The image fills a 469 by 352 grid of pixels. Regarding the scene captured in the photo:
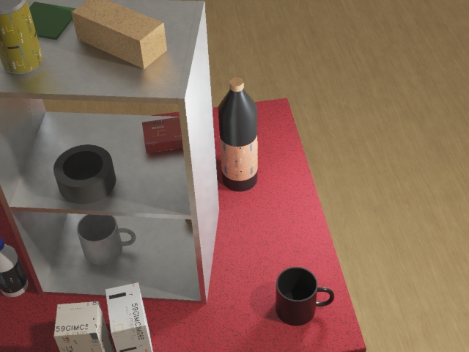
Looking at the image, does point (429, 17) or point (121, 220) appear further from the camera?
point (429, 17)

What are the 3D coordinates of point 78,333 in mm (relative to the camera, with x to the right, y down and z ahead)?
(-279, 280, 1287)

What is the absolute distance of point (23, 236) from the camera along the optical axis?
144.2 cm

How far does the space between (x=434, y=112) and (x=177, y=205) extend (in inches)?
74.71

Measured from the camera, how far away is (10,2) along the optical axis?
43.26 inches

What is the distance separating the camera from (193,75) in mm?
1199

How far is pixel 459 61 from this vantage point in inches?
125.75

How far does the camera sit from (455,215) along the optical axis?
8.546 ft

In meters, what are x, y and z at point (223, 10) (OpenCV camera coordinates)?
(-0.055, -0.802, 3.508)

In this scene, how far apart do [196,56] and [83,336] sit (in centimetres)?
53.6

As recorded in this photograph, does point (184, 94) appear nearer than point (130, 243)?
Yes

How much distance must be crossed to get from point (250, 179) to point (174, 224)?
21.7cm

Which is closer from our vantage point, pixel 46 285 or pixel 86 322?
pixel 86 322

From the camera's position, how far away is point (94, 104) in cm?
307.1

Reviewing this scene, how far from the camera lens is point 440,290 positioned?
2392 millimetres

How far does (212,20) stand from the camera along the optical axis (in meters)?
3.458

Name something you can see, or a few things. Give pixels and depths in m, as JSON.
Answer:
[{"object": "box", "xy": [162, 135], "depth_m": 1.443}]

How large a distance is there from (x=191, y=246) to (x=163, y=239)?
0.068 meters
